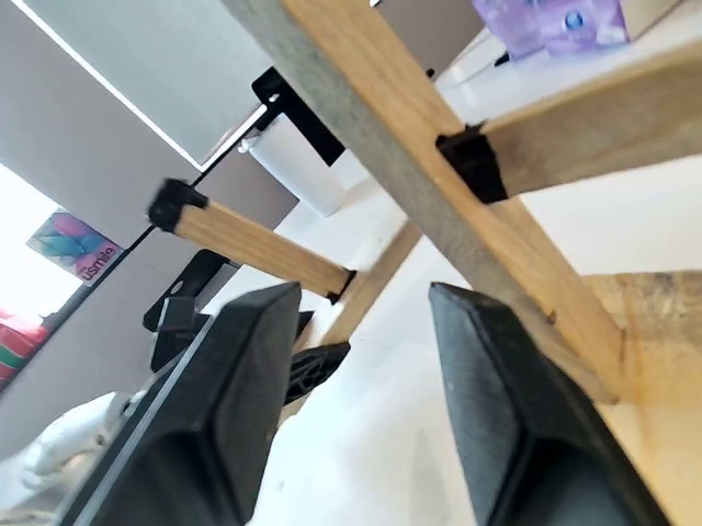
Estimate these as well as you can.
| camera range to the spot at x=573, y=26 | 38.3 cm |
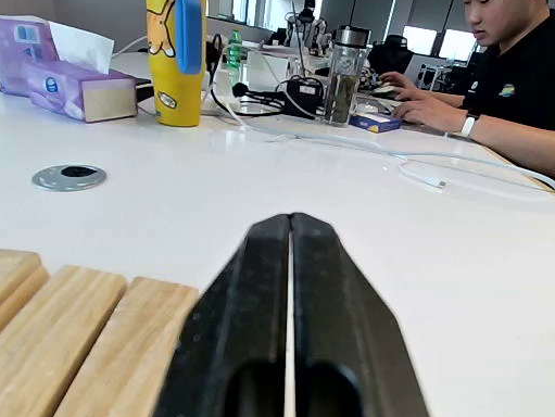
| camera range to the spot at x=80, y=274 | 16.8 cm |
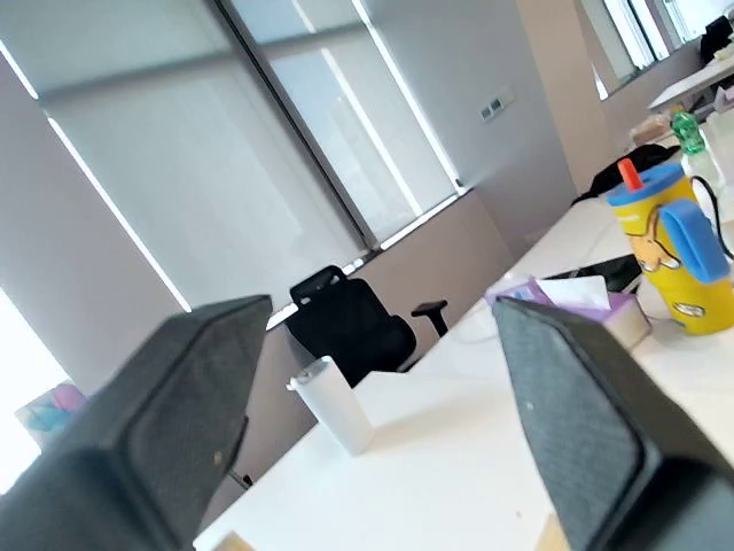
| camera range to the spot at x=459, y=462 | 47.4 cm |
